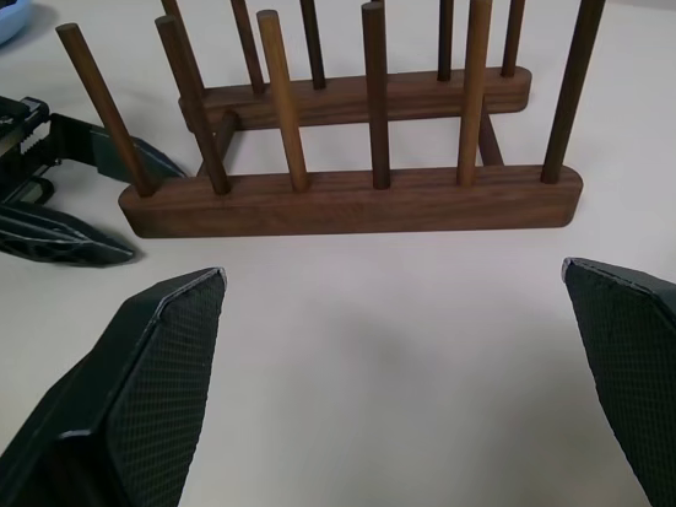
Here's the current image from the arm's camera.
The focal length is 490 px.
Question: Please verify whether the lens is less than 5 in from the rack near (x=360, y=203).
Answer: No.

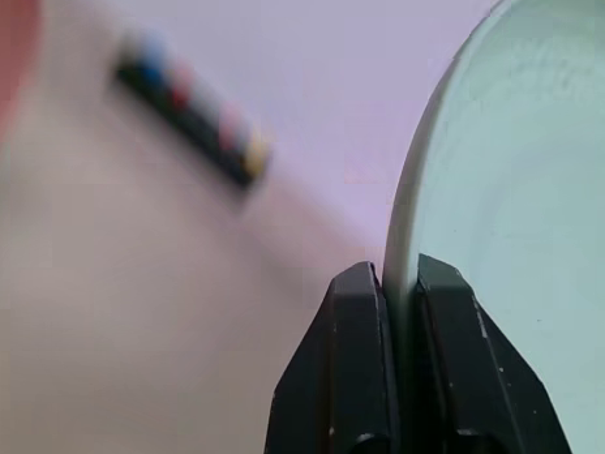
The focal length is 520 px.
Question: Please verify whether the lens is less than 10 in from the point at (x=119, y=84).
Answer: No.

